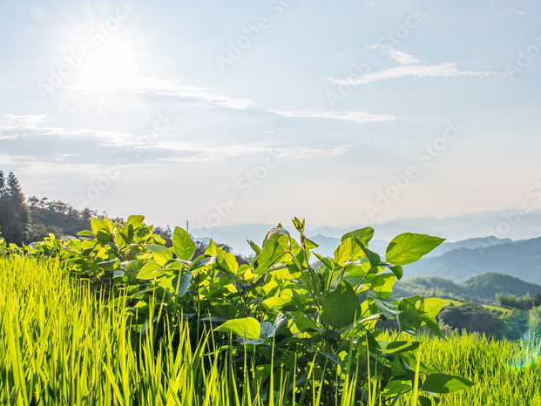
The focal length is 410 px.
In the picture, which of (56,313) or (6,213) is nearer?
(56,313)

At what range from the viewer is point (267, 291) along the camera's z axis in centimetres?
141

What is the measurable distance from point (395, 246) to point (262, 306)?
1.81 ft

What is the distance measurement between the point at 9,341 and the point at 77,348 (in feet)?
1.03

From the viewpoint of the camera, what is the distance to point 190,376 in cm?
107

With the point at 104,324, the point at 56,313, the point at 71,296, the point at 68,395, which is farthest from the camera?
the point at 71,296

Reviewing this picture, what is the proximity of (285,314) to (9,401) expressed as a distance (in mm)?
638

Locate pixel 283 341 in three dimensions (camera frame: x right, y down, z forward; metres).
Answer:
(0.04, 0.37, 1.11)

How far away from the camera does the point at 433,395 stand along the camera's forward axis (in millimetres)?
1038

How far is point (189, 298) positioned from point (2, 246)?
6225mm

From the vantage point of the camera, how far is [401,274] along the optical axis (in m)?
1.10

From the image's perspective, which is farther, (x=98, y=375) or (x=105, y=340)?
(x=105, y=340)

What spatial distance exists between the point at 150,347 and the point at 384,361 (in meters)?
0.65

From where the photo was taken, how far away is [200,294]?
64.0 inches

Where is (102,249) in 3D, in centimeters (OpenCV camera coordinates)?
(-121, 34, 318)

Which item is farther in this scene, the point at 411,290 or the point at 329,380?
the point at 411,290

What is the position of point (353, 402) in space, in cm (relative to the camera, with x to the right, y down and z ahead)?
(16, 39, 79)

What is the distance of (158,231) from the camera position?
1876cm

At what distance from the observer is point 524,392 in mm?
2799

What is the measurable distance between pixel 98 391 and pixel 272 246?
566 millimetres

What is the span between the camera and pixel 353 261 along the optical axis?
1228 millimetres

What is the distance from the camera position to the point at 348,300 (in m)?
1.04

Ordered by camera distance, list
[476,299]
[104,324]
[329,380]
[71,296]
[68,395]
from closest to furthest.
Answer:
[68,395], [329,380], [104,324], [71,296], [476,299]
